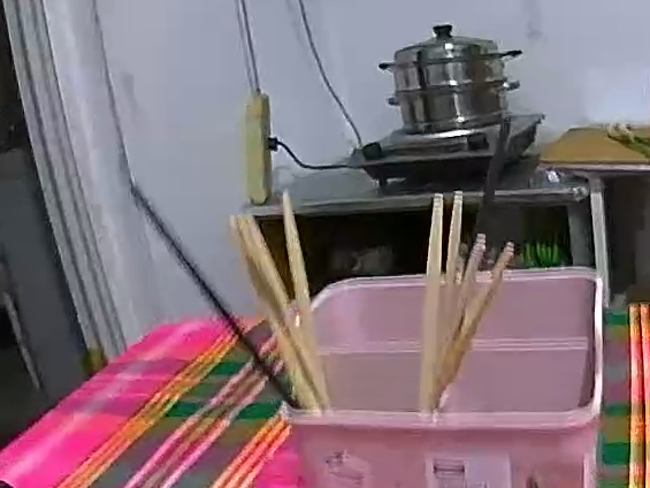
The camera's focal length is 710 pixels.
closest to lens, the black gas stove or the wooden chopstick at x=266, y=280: the wooden chopstick
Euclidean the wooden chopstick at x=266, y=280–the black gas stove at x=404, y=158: 106cm
